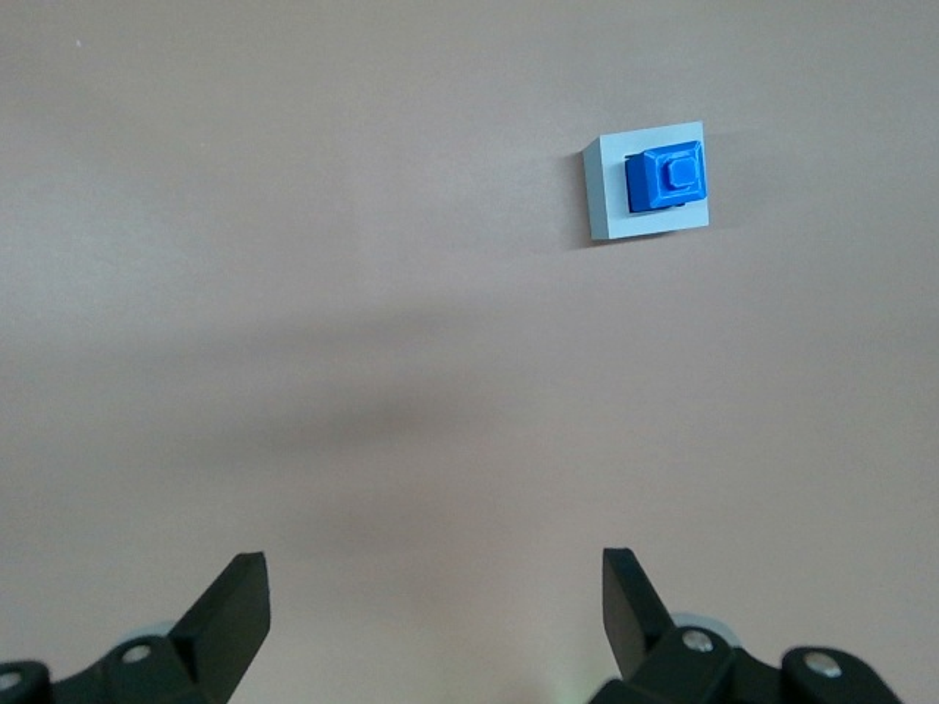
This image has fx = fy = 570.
required lateral move for the small bright blue plastic block near 669,189 = right
camera range to the small bright blue plastic block near 669,189 = 47 centimetres
wrist image vertical delta from the gripper's centerline to the small bright blue plastic block near 669,189 = up: 15 centimetres
